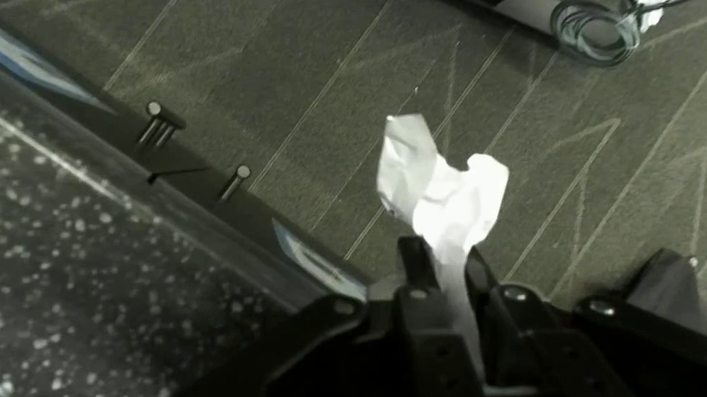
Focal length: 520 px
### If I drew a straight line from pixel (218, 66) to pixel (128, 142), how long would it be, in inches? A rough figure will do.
25

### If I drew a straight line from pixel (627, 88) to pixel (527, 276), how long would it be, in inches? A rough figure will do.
18

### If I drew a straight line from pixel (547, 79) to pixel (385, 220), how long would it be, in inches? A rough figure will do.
18

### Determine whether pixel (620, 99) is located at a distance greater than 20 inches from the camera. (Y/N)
Y.

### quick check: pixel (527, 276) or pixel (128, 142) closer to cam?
pixel (128, 142)

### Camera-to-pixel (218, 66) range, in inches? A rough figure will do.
37

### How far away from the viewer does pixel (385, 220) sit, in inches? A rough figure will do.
41

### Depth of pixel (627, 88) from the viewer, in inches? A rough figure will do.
45

